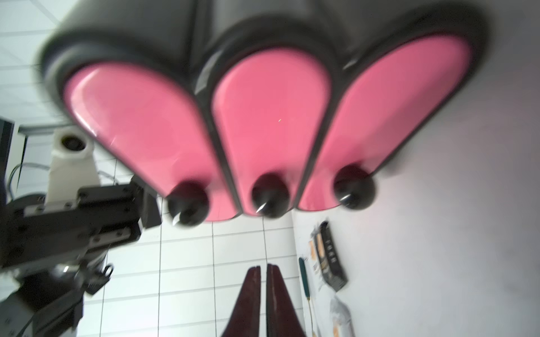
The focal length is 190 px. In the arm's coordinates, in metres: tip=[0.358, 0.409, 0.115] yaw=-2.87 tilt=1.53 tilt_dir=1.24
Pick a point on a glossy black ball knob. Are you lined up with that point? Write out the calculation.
Glossy black ball knob: at (353, 181)
Spot straight below the gripper: (457, 263)
Offset right in the image ≈ -0.043 m
Offset up in the image ≈ -0.013 m (measured in the arm's xy plane; from this camera angle, the point appears above the landing spot)
Image right, in the arm's axes = (cos(yaw), sin(yaw)) = (cos(-2.87), sin(-2.87)) = (-0.963, -0.268)
Image up, in the arm's axes = (-sin(yaw), cos(yaw)) = (0.268, -0.963)
Move = offset right * image right + offset up * image up = -0.043 * (-0.963, -0.268) + (-0.013) * (0.268, -0.963) = (0.038, 0.024) m
Goal = tip + move = (0.358, 0.409) + (0.038, 0.024) = (0.396, 0.433) m
Length of the move = sqrt(0.038^2 + 0.024^2) = 0.045 m
Lined up (within 0.02 m)? 0.045 >= 0.02, so no
